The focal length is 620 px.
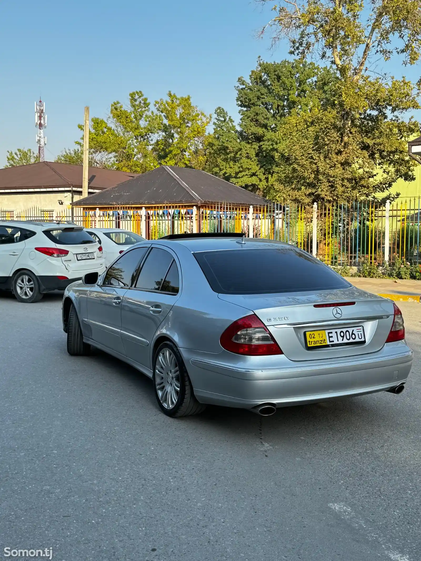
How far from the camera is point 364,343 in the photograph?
461 centimetres

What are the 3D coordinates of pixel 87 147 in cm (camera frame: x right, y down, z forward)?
(-632, -684, 3155)

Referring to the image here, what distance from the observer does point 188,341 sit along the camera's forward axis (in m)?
4.78

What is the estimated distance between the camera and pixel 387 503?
3570mm

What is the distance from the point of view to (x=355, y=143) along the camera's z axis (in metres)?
25.3

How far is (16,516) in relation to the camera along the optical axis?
340 centimetres

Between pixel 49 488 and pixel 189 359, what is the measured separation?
4.71 feet

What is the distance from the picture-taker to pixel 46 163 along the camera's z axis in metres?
45.7

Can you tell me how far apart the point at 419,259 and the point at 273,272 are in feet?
47.3

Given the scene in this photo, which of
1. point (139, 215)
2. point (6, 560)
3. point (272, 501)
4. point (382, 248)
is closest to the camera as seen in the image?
point (6, 560)

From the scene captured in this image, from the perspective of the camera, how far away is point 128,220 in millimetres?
27906

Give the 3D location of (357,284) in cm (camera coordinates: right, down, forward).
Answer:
(394, 11, 1645)

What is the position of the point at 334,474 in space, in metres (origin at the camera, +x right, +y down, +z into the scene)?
(0.80, 1.26, 3.98)

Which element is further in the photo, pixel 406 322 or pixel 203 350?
pixel 406 322

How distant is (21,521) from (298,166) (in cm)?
2365

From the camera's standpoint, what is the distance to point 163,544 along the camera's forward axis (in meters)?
3.10

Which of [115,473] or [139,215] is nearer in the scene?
[115,473]

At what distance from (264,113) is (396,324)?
5000 centimetres

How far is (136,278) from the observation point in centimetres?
609

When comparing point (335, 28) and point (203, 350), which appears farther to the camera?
point (335, 28)

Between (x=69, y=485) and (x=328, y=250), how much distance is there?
1763 centimetres

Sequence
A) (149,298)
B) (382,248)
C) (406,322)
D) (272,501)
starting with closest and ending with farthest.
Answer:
(272,501), (149,298), (406,322), (382,248)

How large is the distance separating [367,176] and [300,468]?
76.4 ft
